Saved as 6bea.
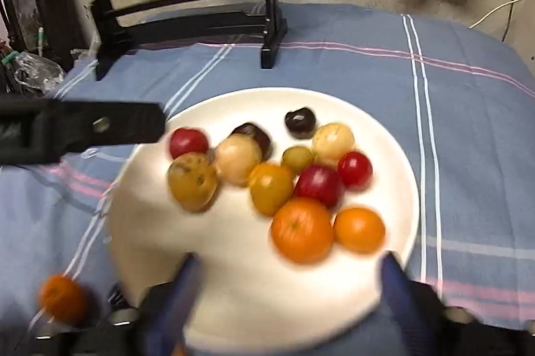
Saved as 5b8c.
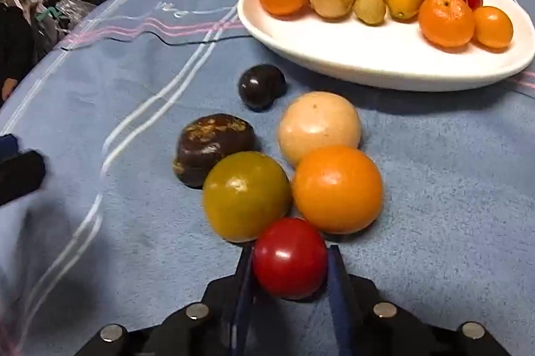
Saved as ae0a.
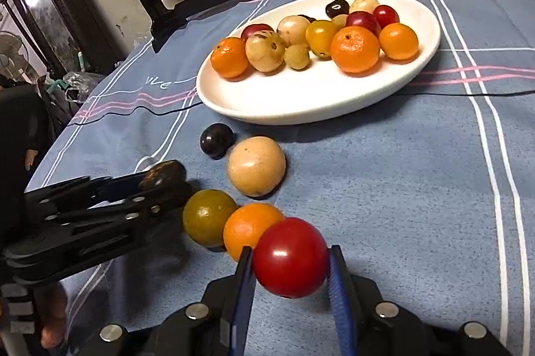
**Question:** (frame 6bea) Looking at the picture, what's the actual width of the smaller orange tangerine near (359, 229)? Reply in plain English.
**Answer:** I'd put it at 37 millimetres.

